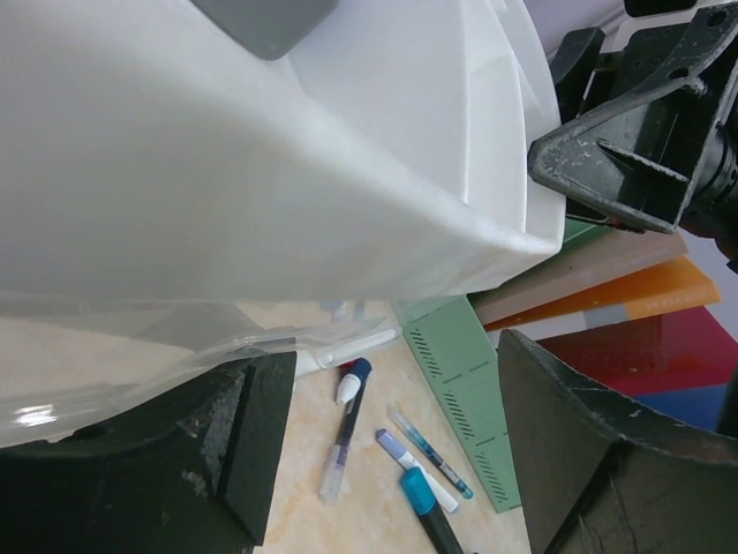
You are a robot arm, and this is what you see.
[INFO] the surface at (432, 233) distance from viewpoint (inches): 3.4
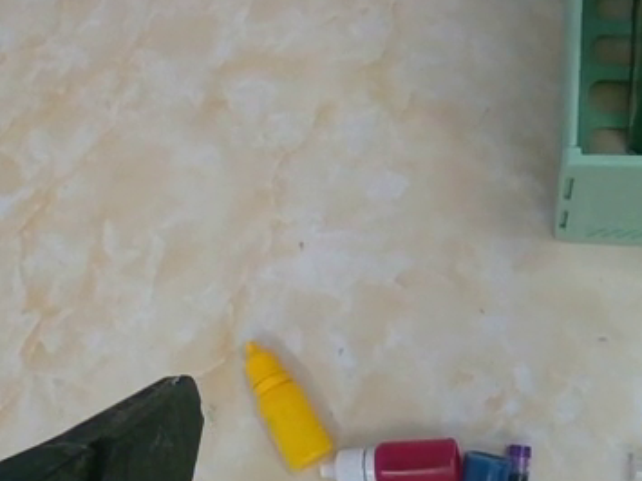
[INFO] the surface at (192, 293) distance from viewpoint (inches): 15.1
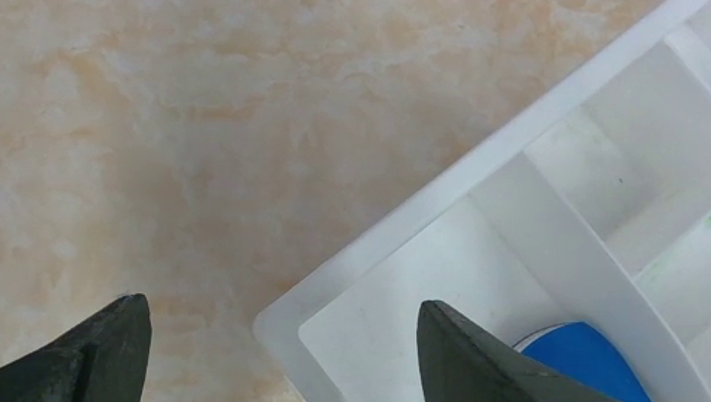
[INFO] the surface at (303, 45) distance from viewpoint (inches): 18.7
